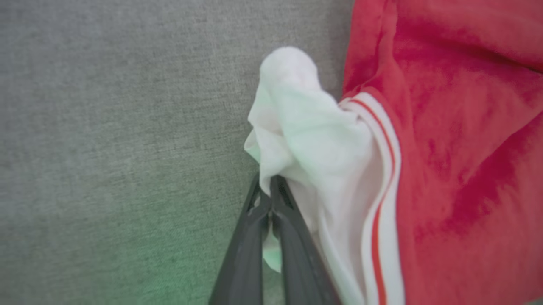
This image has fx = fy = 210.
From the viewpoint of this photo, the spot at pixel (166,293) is 9.4 cm away.
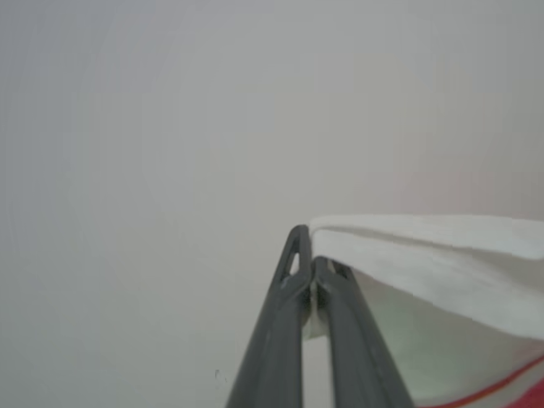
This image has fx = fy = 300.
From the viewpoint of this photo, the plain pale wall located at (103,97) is 35.4 cm away.
